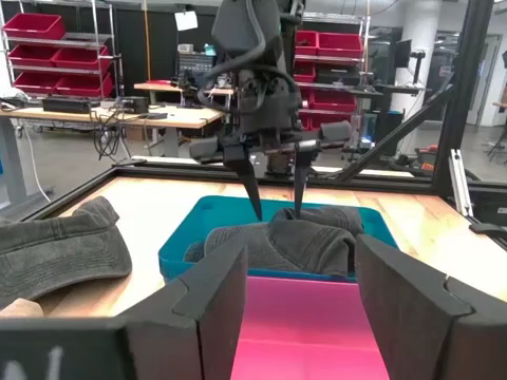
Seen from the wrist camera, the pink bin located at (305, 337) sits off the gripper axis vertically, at twenty centimetres down.
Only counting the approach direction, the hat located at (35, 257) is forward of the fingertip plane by twenty-three centimetres.
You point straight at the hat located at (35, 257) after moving twenty-seven centimetres to the left and fourteen centimetres down.
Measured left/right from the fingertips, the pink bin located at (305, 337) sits two centimetres to the right.
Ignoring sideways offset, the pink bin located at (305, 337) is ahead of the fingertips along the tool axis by eighteen centimetres.
